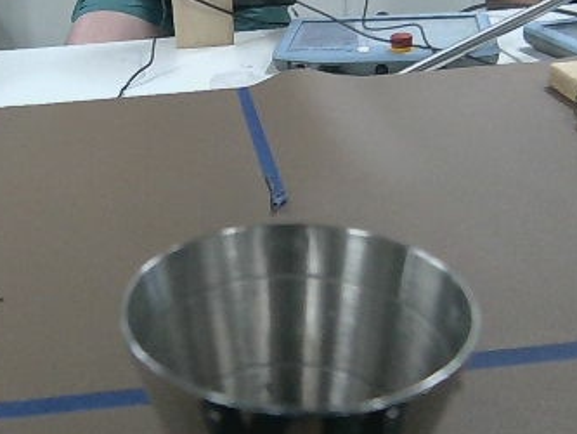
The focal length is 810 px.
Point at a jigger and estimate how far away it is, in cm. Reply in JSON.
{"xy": [300, 351], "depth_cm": 22.6}
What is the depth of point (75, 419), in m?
0.30
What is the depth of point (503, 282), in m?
0.37
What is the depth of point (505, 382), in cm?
30.4
